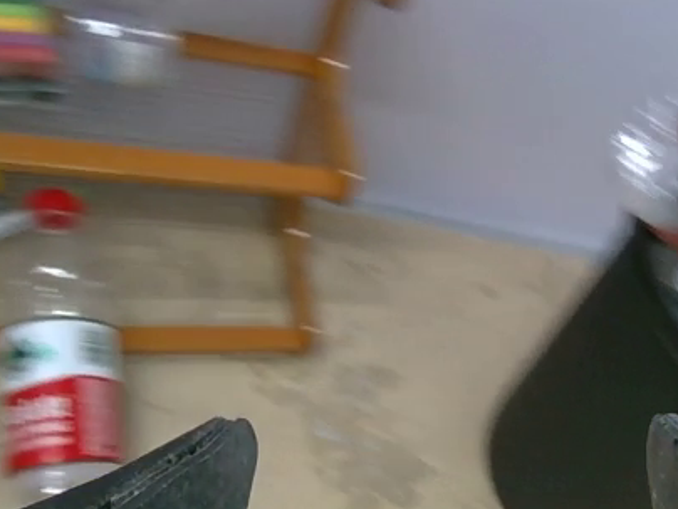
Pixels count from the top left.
[INFO] camera-to-point (381, 220) distance (cm): 73.3
[INFO] estimated depth of point (464, 325) (cm): 67.5
[INFO] point (578, 311) depth from viewpoint (cm): 46.1
[INFO] point (229, 382) depth from viewpoint (cm): 57.5
[INFO] range point (641, 145) to point (229, 382) (cm): 36.1
